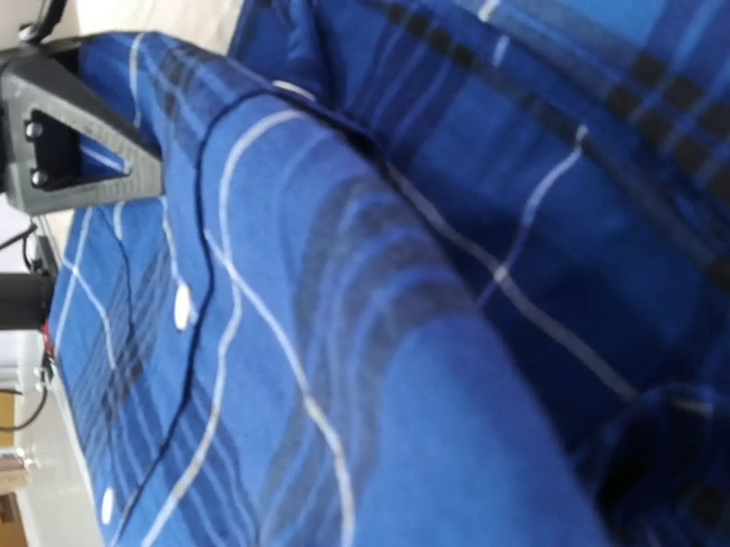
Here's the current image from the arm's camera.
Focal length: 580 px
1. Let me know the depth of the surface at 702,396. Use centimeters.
~10.2 centimeters
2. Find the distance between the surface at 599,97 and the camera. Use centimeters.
~12.4 centimeters
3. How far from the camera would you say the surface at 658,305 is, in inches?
~4.4 inches
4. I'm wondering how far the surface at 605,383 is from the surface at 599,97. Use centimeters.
~6.4 centimeters
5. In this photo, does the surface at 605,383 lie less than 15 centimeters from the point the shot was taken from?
yes
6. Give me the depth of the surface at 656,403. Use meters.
~0.108 meters
